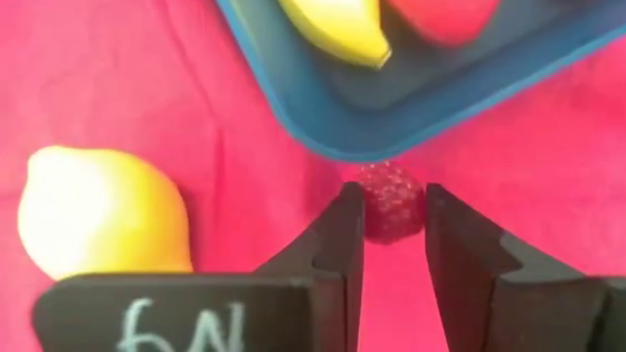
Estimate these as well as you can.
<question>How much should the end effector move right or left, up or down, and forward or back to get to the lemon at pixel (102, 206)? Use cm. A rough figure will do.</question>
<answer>Left 9 cm / up 0 cm / forward 0 cm.</answer>
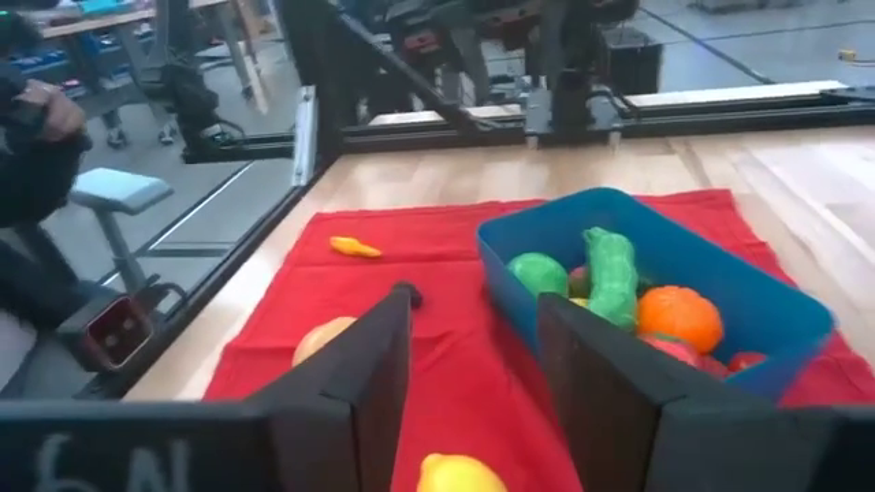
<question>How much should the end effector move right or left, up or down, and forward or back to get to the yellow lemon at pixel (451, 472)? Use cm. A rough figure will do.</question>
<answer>Left 0 cm / down 12 cm / forward 6 cm.</answer>
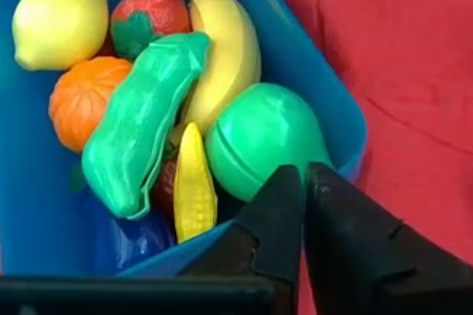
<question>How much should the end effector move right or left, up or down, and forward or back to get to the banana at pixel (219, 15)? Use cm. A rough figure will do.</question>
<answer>Left 2 cm / up 2 cm / forward 14 cm.</answer>
